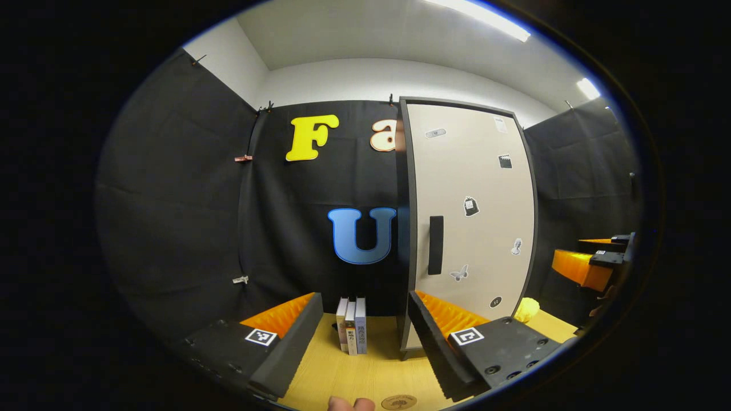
| camera range to the books at (352, 325) | 0.473 meters |
| camera distance difference the spot at pixel (254, 180) vs the spot at pixel (217, 265) | 0.262 meters |
| estimated depth of the spot at pixel (365, 170) | 0.923 meters |
| the spot at pixel (225, 243)-the spot at pixel (444, 243) closer to camera | The spot at pixel (444, 243) |
